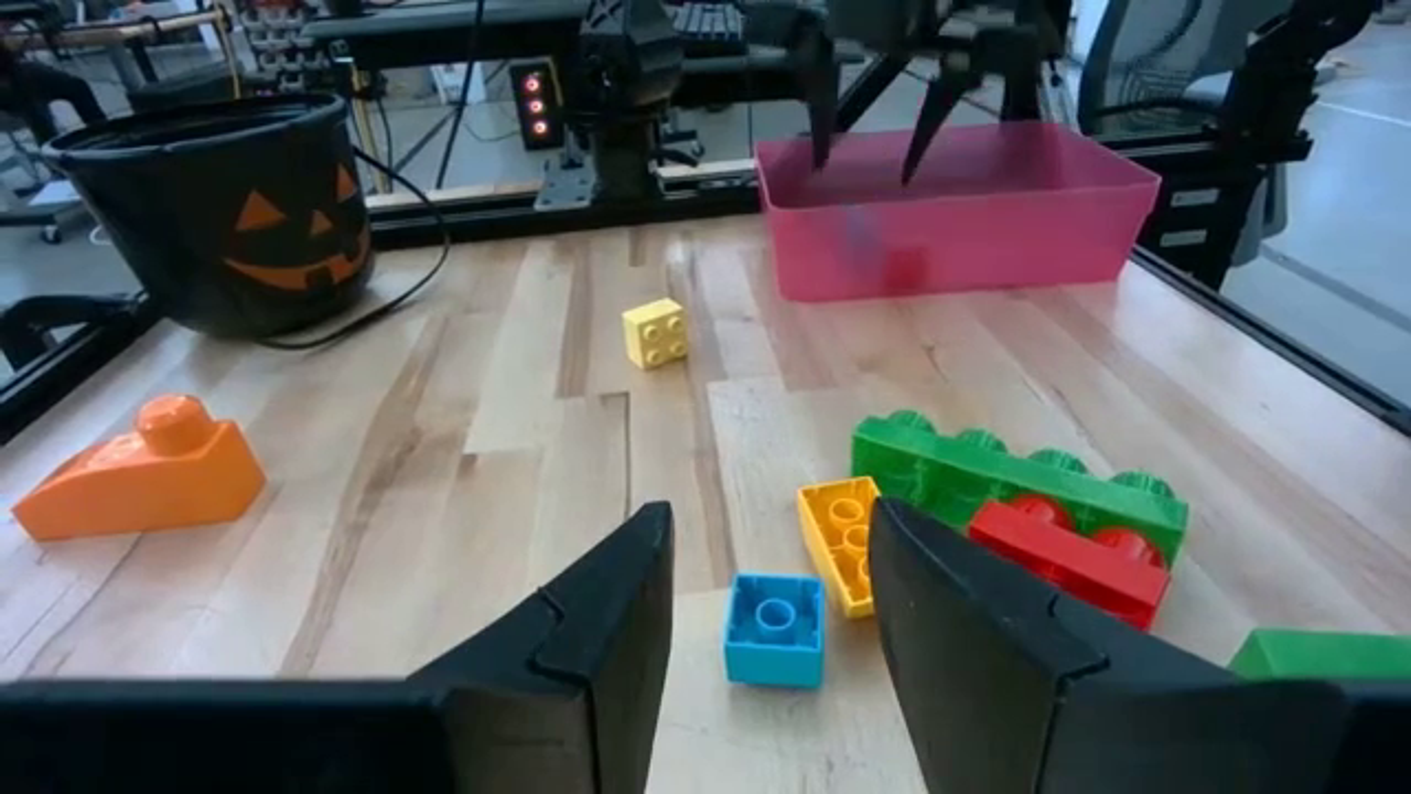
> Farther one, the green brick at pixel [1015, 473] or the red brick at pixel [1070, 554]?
That's the green brick.
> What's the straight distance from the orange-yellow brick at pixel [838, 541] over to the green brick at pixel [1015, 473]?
Looks like 0.075 meters.
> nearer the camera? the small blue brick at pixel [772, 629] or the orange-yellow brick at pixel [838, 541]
The small blue brick, I think.
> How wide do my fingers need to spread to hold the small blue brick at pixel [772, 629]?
Probably around 0.033 meters.
